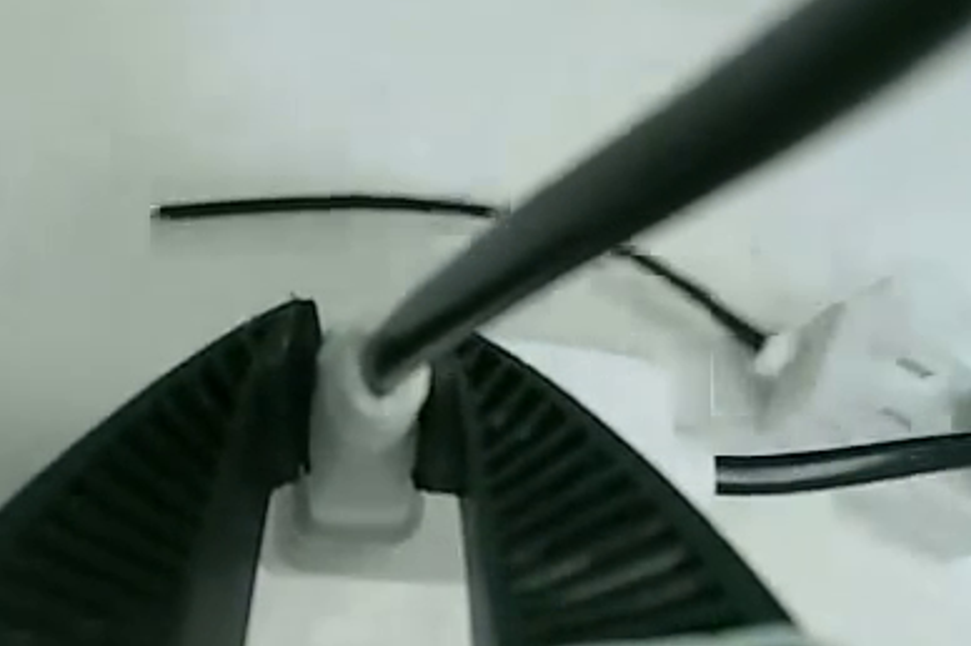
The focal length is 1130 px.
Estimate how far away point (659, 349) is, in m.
0.240
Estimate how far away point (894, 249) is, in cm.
26.7
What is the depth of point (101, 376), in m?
0.214
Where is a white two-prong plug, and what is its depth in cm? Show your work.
Location: (354, 451)
Opposite edges: (311, 429), (415, 444)
Size in pixels = √((415 − 311)² + (444 − 429)²) = 105 px
Actual size ≈ 1.2 cm
Distance from the camera = focal length × actual size / size in pixels = 1130 × 1.2 / 105 = 12.9 cm
